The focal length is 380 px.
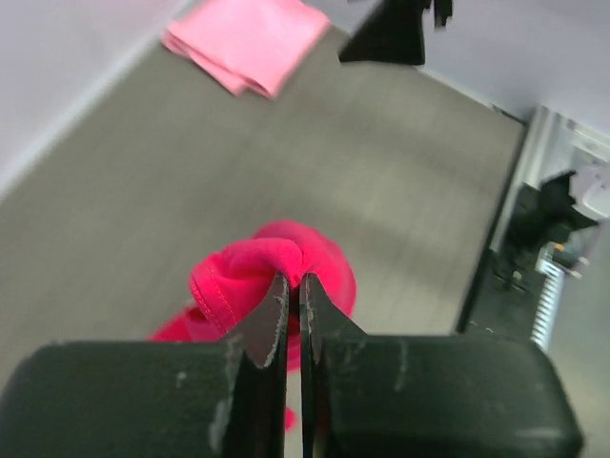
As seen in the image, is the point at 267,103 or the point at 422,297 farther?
the point at 267,103

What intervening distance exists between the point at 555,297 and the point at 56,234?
796 mm

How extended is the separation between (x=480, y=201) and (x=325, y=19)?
472mm

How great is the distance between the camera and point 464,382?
0.032 m

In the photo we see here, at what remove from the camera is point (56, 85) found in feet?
1.888

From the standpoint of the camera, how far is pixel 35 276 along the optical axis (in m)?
0.519

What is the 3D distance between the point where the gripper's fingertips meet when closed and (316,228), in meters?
0.459

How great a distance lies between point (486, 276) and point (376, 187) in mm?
235

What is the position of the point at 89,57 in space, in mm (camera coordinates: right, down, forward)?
(-355, -283, 606)

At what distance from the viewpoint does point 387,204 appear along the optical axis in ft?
2.111

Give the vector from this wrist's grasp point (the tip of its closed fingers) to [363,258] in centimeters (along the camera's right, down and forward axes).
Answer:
(9.6, 2.5, 45.3)

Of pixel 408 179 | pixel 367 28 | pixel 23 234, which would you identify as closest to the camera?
pixel 367 28

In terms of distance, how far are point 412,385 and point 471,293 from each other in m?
0.641

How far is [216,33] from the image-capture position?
681 millimetres

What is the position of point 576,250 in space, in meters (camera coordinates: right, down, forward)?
(0.480, 0.034, 0.658)

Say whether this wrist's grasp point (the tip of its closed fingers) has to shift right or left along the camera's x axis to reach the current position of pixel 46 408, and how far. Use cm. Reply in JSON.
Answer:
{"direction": "left", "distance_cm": 1.8}

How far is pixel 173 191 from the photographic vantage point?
0.594m

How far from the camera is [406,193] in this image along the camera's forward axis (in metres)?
0.658

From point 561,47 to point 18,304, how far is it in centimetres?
96.2

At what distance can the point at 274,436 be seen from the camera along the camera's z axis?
0.221ft

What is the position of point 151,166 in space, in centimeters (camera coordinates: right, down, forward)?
(-25.0, -10.4, 60.3)

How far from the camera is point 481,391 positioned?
0.031 m

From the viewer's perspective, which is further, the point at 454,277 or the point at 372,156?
the point at 372,156

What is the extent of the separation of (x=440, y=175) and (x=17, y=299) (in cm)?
69.3

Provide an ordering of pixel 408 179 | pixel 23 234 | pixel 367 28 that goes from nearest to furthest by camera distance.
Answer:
pixel 367 28 → pixel 23 234 → pixel 408 179

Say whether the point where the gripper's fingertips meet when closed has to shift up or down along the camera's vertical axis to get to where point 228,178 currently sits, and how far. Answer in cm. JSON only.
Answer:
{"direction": "up", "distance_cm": 10.4}

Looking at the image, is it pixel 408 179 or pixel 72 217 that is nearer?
pixel 72 217
